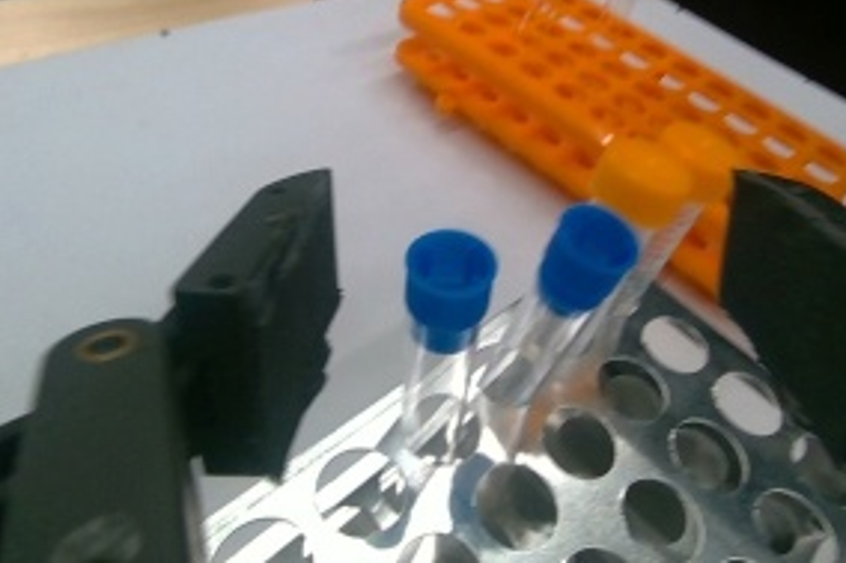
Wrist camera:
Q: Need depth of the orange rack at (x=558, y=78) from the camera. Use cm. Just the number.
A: 32.7
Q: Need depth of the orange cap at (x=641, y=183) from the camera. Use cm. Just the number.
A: 13.9
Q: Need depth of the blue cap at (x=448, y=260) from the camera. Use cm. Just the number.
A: 11.5
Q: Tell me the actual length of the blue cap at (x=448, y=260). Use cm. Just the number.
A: 2.2
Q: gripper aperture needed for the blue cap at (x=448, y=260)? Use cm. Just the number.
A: 1.4
